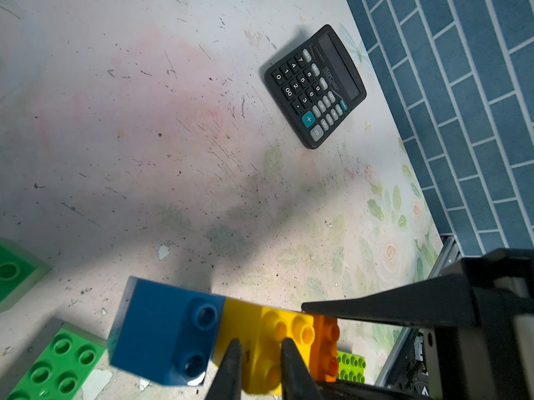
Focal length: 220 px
lateral move to align with the black calculator located at column 314, row 82 ... Right: 3.0 inches.
the green square brick located at column 5, row 272 left/right from fingers ... Left: 5.5 inches.
sideways move to the blue brick located at column 161, row 342 ... Left: 1.6 inches.
the yellow block located at column 261, row 325 offset from fingertips ... Left: 0.0 inches, up: 0.5 inches, back: 0.1 inches.
axial distance tip to the black calculator located at column 314, row 82 ... 12.1 inches.
the blue brick located at column 161, row 342 depth from viewpoint ... 3.5 inches.
